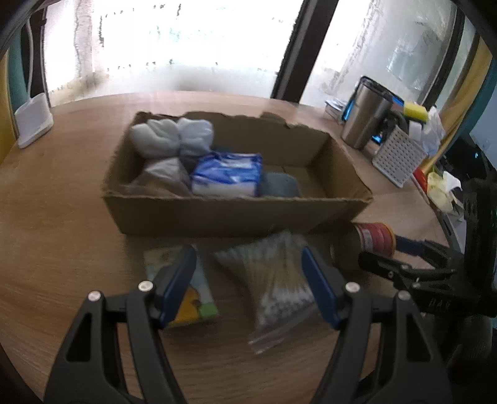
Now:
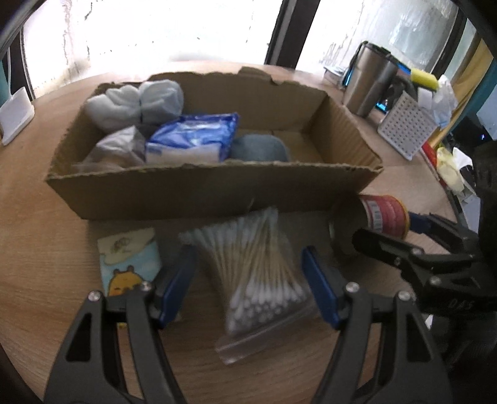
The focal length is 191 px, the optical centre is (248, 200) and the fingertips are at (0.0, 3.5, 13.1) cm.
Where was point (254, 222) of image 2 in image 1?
[274, 242]
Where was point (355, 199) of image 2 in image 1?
[351, 225]
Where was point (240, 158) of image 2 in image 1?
[269, 193]
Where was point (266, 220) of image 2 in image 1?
[283, 241]
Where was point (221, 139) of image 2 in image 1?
[255, 178]
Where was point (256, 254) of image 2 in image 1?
[277, 266]
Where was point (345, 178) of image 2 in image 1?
[343, 209]
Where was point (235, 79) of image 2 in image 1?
[257, 122]
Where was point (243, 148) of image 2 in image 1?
[266, 183]
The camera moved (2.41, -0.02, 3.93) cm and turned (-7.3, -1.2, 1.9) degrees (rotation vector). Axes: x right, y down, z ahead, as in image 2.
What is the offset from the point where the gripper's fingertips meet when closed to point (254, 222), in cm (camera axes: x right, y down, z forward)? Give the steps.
In image 1: (274, 242)
Lens distortion: small
Without the rotation = (274, 242) rotated by (7.3, 1.2, -1.9) degrees = (279, 216)
Shift in x = 279 - 254 = 25 px
Pixels from centre = 279 - 248 = 31 px
Depth = (focal length * move right - pixels from centre * move ahead) / shift = (191 * 2.41 - 31 * 3.93) / 25 = (460.31 - 121.83) / 25 = 338.48 / 25 = 13.5 cm
Right of the camera = (x - centre x) * depth / focal length = (254 - 248) * 13.5 / 191 = 0.4 cm
Down from the camera = (y - centre y) * depth / focal length = (222 - 200) * 13.5 / 191 = 1.6 cm
From the fingertips = (right, down, depth) - fingertips = (0.4, 1.6, 13.5) - (0.0, 3.5, 13.1) = (0.4, -1.9, 0.4) cm
Would closing now pinch that exact spot? maybe
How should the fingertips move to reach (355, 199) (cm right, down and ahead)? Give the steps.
In image 1: (351, 225)
Lens distortion: too large to triangulate
Depth by eye: about 13.3 cm
Right of the camera: about 8.5 cm
Down from the camera: about 0.0 cm
From the fingertips = (right, down, depth) - fingertips = (8.5, 0.0, 13.3) - (0.0, 3.5, 13.1) = (8.5, -3.5, 0.2) cm
Would closing now pinch that exact spot? no
